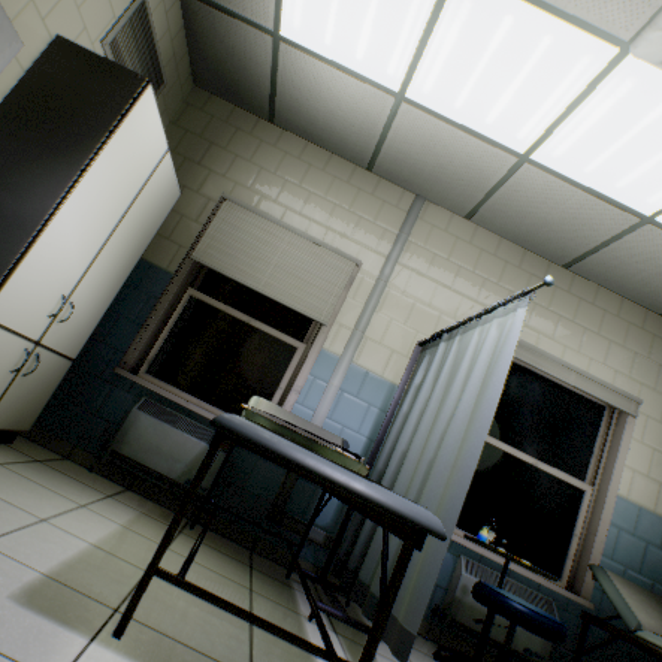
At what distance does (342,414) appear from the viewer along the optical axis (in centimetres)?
386

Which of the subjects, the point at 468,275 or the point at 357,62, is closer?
the point at 357,62

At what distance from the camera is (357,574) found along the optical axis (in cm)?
275

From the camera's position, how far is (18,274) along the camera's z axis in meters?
2.22

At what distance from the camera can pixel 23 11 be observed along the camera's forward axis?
88.8 inches

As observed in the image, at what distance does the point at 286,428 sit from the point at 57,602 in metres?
0.86

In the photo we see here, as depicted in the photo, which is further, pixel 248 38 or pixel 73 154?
pixel 248 38

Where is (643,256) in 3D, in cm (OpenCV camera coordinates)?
(248, -60, 390)

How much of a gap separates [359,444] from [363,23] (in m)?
2.98

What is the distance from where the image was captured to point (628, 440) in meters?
4.18

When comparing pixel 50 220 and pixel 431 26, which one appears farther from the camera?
pixel 431 26

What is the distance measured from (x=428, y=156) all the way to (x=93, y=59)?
98.1 inches

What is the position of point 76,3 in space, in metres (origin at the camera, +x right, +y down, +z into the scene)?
(-1.41, -1.82, 2.55)

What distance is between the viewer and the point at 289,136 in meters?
4.36

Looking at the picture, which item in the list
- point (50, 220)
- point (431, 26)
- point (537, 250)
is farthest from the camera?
point (537, 250)

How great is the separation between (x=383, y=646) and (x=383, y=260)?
282cm

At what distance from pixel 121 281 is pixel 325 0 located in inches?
91.2

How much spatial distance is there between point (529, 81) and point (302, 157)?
2.04 metres

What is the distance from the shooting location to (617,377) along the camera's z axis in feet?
14.2

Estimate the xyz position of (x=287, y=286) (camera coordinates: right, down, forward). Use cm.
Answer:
(-37, -38, 397)

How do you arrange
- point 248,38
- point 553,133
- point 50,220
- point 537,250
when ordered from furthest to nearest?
point 537,250 > point 248,38 > point 553,133 > point 50,220

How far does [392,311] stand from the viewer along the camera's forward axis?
13.6ft

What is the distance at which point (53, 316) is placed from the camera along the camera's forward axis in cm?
267
